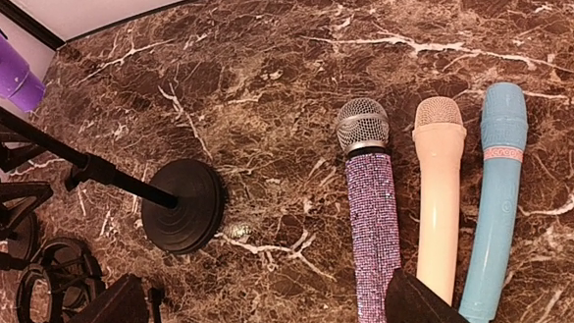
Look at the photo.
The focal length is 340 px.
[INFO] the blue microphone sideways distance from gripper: 19.9 cm right.
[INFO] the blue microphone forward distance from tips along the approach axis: 15.1 cm.
